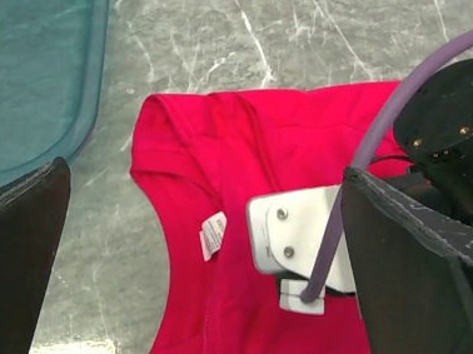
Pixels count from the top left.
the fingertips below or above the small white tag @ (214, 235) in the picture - above
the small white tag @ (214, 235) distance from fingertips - 9.4 in
